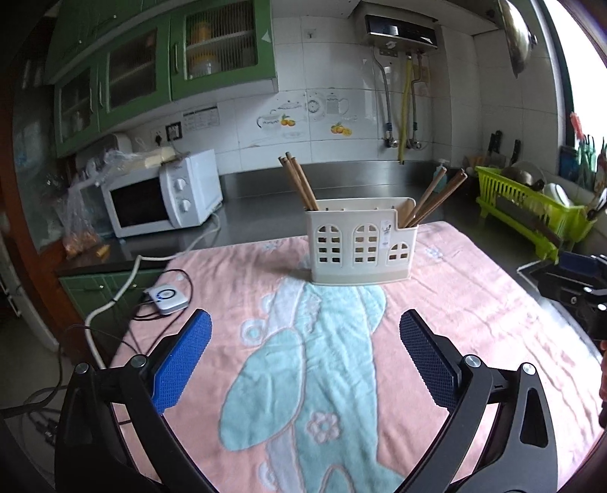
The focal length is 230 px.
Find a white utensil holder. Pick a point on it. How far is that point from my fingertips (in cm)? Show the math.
Where the fingertips would meet: pixel (305, 306), depth ≈ 13.1 cm
White utensil holder: pixel (357, 242), depth ≈ 38.2 cm
Forward = object depth - fingertip depth = 38.2 - 13.1 = 25.1 cm
Right of the fingertips ≈ 8.5 cm
Down from the fingertips ≈ -4.0 cm
Total distance = √(forward² + right² + down²) = √(25.1² + 8.5² + (-4.0)²) = 26.8 cm
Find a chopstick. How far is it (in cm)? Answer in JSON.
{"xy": [460, 178], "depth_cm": 29.1}
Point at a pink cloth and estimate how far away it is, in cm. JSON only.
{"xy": [462, 295], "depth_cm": 35.1}
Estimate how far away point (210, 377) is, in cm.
26.0
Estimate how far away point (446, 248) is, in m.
0.498
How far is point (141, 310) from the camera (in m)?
0.375
